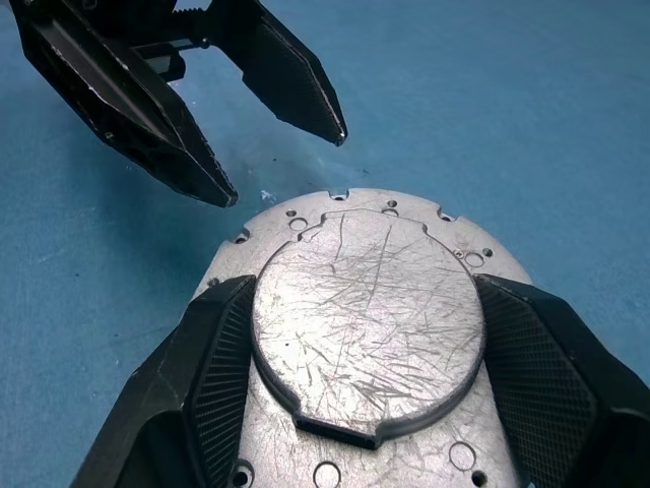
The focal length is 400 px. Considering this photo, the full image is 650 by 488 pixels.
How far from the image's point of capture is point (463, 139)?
21.8cm

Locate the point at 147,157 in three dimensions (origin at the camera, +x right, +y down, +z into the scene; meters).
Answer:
(-0.044, -0.022, 0.102)

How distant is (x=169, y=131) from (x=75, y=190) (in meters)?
0.112

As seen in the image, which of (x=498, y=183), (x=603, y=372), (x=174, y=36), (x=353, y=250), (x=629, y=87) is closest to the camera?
(x=603, y=372)

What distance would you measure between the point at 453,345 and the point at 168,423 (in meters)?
0.060

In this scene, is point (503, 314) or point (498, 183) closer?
point (503, 314)

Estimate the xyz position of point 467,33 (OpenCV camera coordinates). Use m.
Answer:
(0.108, -0.155, 0.290)

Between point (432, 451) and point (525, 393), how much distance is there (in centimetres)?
2.1

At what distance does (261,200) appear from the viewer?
180 millimetres

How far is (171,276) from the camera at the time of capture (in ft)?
0.503

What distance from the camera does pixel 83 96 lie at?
98 mm

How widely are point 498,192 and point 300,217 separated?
4.75 inches

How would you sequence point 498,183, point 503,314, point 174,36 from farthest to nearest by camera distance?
point 498,183 → point 174,36 → point 503,314

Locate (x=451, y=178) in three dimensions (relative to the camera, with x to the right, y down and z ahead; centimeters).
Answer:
(6.5, -3.3, 19.8)

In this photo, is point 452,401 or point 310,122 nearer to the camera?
point 452,401

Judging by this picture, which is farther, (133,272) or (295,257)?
(133,272)

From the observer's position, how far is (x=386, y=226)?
11.4 cm

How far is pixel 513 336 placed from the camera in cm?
8.3

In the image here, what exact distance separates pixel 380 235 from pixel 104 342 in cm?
10.1

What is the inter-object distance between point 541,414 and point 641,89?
0.291 m

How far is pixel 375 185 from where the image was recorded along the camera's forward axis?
19.1 cm

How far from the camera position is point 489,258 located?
0.110 metres

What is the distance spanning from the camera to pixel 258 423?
8.4 centimetres
